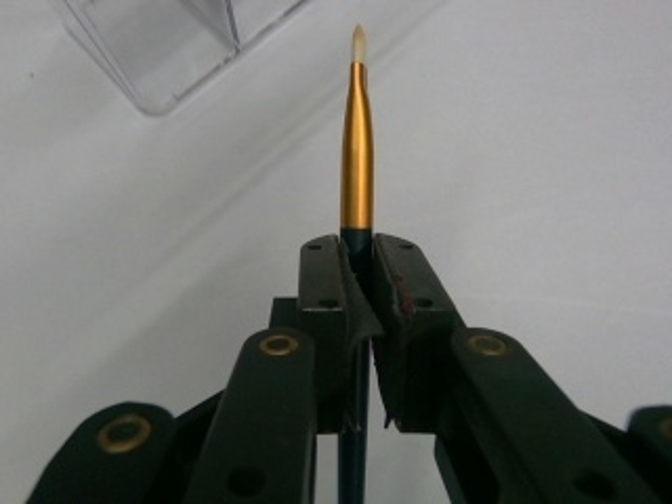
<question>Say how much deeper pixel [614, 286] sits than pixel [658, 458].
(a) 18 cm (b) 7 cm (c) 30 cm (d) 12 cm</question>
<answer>(d) 12 cm</answer>
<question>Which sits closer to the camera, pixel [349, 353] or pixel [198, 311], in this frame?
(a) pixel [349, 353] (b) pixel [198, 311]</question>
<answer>(a) pixel [349, 353]</answer>
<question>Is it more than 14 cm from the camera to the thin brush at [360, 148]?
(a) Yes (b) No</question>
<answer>(b) No</answer>
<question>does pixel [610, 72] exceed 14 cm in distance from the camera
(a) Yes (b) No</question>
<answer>(a) Yes</answer>
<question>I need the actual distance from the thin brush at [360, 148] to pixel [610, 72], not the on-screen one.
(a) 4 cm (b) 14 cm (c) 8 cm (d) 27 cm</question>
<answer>(b) 14 cm</answer>
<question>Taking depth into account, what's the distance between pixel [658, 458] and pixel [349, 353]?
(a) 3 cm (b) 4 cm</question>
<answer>(b) 4 cm</answer>
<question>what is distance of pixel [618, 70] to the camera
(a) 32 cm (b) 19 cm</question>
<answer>(b) 19 cm</answer>
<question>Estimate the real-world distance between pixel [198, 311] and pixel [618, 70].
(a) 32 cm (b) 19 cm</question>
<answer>(b) 19 cm</answer>
